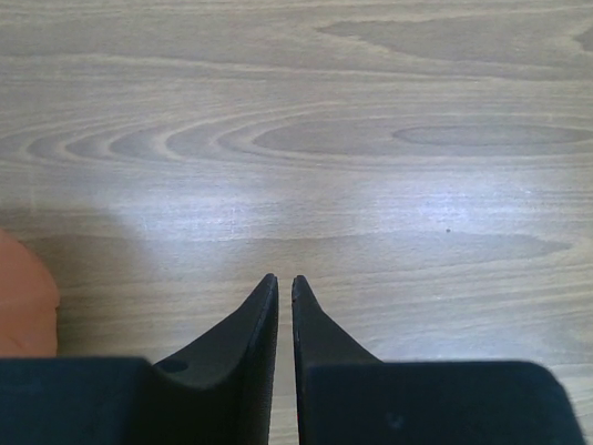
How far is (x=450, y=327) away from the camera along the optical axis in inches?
11.66

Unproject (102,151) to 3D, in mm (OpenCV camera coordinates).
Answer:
(-125, -46, 281)

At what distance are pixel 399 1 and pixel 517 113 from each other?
0.12 meters

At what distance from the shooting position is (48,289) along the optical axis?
25.7cm

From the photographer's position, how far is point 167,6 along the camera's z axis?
289mm

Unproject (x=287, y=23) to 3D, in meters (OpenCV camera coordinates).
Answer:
(-0.006, -0.134, 0.295)

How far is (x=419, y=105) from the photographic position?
301 millimetres

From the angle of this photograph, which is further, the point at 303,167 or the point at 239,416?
the point at 303,167

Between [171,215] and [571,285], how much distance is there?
0.28 m

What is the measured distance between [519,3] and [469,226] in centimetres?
16.6

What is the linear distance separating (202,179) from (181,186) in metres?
0.01

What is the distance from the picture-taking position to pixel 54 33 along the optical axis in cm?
28.2

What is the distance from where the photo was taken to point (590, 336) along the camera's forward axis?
12.01 inches

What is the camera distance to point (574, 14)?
0.31 m

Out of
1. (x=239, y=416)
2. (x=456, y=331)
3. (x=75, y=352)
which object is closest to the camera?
(x=239, y=416)

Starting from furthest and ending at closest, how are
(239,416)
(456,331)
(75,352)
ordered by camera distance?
1. (456,331)
2. (75,352)
3. (239,416)

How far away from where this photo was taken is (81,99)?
0.923 feet

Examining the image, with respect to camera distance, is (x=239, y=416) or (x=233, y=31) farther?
(x=233, y=31)

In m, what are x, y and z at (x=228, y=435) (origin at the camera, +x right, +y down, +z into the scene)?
(-0.010, 0.033, 0.066)

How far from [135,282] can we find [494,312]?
0.802ft

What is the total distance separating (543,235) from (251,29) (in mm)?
249

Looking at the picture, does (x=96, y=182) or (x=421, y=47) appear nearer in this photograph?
(x=96, y=182)

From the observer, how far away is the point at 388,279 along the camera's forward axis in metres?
0.29
